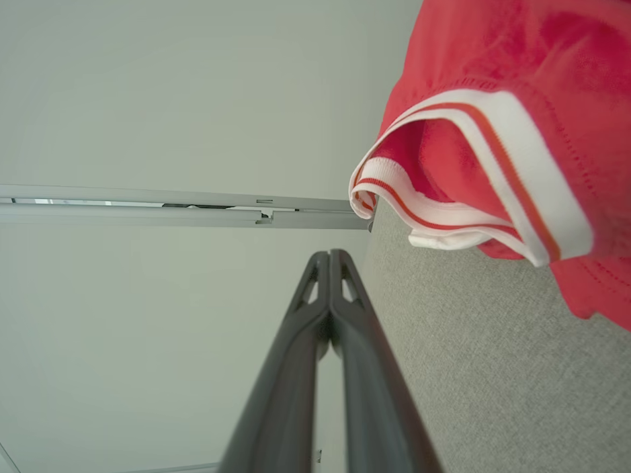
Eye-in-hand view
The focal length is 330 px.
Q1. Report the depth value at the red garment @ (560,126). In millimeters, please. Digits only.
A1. 92

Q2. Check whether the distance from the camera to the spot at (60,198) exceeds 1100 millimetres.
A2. no

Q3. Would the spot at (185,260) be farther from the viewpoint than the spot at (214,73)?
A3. yes

